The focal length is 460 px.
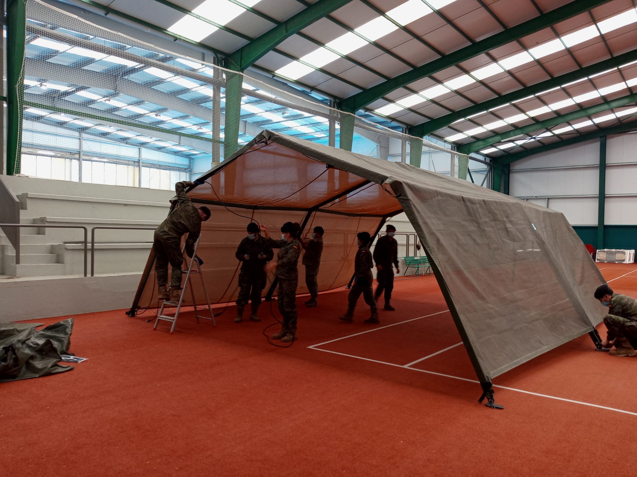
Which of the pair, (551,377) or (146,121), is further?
(146,121)

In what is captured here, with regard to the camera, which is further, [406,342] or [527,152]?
[527,152]

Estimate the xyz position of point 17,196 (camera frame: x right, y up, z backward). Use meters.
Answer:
(-6.41, 0.90, -9.73)

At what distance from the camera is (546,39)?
17672 millimetres

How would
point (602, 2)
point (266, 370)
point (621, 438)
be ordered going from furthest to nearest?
1. point (602, 2)
2. point (266, 370)
3. point (621, 438)

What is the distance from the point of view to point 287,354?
247 inches

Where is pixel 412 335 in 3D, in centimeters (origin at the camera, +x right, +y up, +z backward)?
(159, -164, -771)

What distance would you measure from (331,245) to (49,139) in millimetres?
7263

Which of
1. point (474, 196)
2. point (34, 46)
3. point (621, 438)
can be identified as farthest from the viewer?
point (34, 46)

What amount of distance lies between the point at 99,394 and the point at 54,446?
114 centimetres

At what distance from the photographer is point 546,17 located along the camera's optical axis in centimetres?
1584

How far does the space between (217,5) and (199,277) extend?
27.8 ft

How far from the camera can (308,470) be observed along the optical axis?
3.17 metres

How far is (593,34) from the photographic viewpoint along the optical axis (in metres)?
18.0

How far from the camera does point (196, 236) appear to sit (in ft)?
25.5

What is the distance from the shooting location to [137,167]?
71.4ft

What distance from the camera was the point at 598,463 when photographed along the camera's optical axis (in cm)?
334

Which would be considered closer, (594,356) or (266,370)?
(266,370)

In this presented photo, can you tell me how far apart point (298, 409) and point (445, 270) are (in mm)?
2136

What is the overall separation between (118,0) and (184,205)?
797cm

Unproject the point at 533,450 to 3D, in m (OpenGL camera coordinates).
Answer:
(1.65, -1.64, -3.52)

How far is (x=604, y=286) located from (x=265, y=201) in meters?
6.09

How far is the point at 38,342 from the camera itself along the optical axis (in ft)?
17.8
